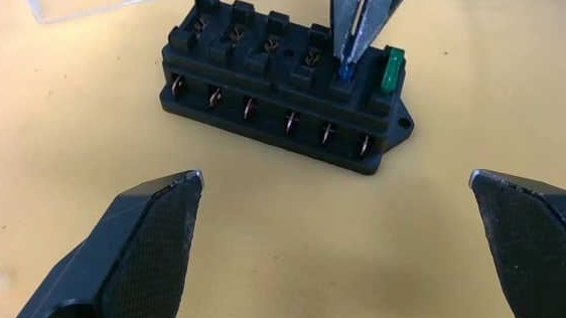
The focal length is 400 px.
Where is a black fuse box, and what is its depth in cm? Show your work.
Location: (252, 74)
Endpoints: (167, 44), (412, 121)
Size in pixels = sqrt((412 - 167)^2 + (121 - 44)^2) = 257 px
Real size: about 9.9 cm
Depth = focal length * real size / size in pixels = 400 * 9.9 / 257 = 15.4 cm
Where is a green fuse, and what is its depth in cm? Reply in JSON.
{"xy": [391, 76], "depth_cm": 13.4}
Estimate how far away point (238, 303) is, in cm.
12.1
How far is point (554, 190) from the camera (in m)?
0.077
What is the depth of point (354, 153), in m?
0.148
